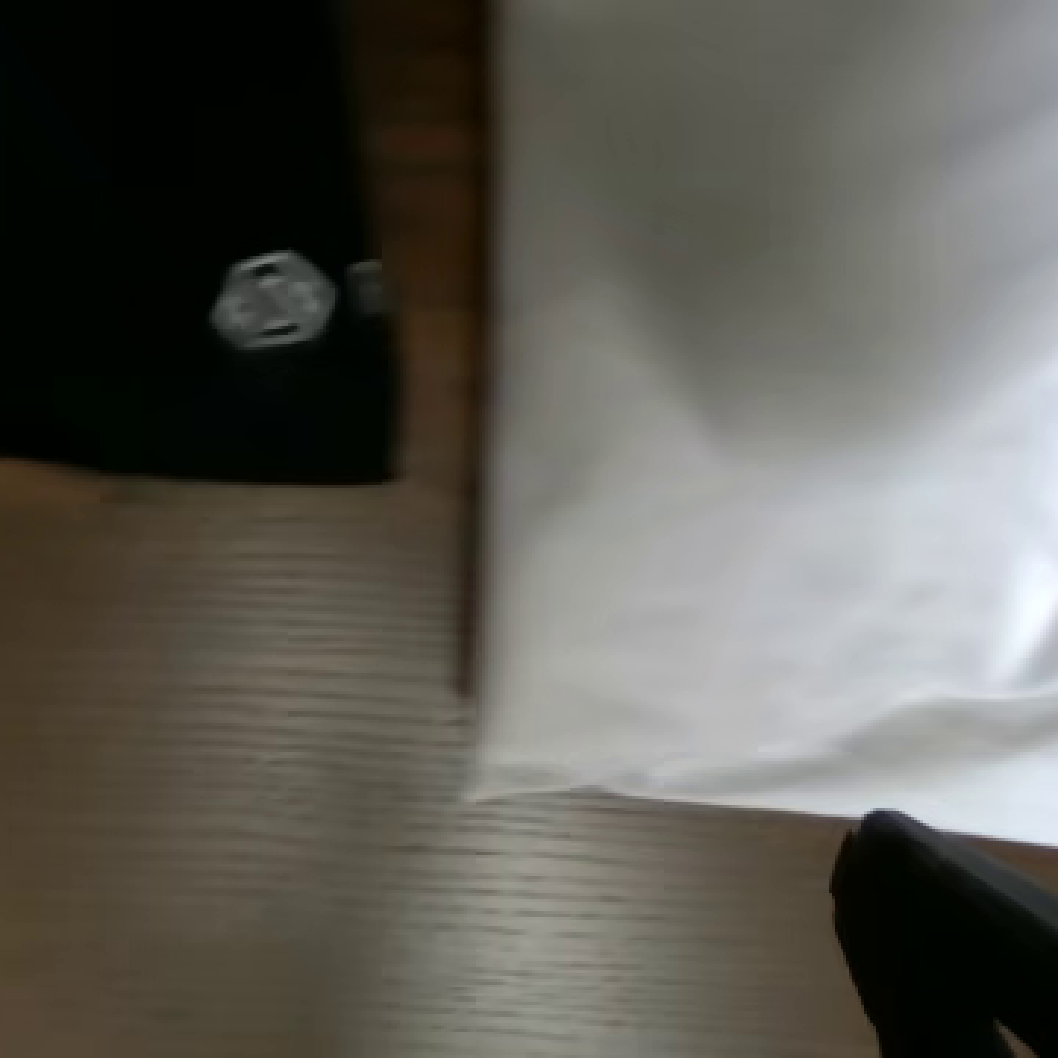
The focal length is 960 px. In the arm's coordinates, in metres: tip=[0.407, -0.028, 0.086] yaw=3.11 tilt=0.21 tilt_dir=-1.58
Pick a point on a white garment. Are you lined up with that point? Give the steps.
White garment: at (906, 512)
Spot straight below the gripper: (387, 583)
Offset right in the picture ≈ 0.101 m
Offset up in the picture ≈ 0.016 m
Picture right, in the arm's axes = (cos(yaw), sin(yaw)) = (cos(3.11), sin(3.11)) = (-1.000, 0.032)
Picture up, in the arm's axes = (-sin(yaw), cos(yaw)) = (-0.032, -1.000)
Move = offset right * picture right + offset up * picture up = 0.101 * (-1.000, 0.032) + 0.016 * (-0.032, -1.000) = (-0.102, -0.013) m
Target = tip + move = (0.407, -0.028) + (-0.102, -0.013) = (0.305, -0.041) m
Length of the move = sqrt((-0.102)^2 + (-0.013)^2) = 0.103 m
Lined up (within 0.02 m)? 0.103 >= 0.02, so no
